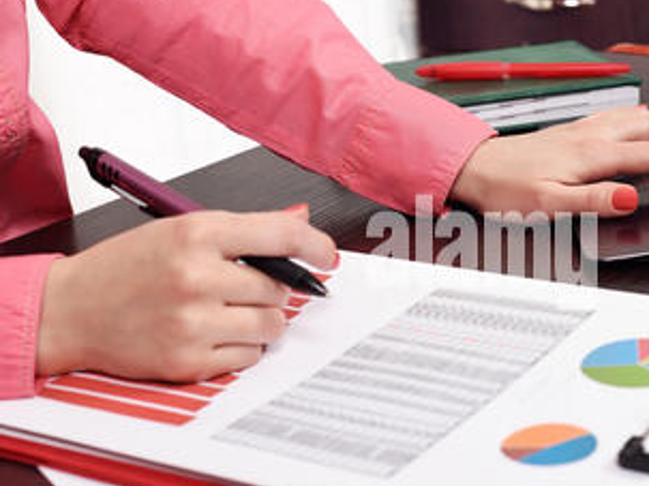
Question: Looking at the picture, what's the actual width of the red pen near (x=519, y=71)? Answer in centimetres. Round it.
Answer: 1

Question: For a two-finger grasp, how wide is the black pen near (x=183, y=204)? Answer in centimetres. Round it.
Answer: 1

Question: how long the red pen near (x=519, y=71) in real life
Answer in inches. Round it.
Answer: 5

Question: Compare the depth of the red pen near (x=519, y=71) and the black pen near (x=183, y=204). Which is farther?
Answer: red pen

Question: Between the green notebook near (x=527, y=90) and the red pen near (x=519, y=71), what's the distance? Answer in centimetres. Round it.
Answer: 4

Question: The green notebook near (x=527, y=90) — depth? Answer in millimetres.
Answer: 982

